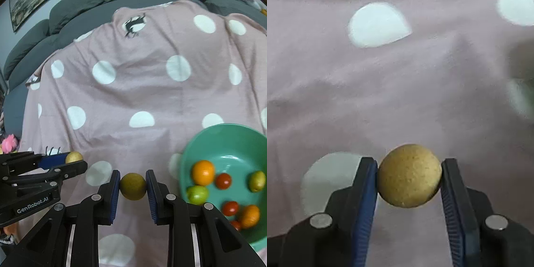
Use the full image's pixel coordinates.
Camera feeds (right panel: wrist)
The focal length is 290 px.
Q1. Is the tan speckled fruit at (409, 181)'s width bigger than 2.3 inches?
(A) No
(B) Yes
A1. A

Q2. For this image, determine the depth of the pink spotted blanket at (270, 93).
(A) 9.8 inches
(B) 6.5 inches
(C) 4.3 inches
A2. A

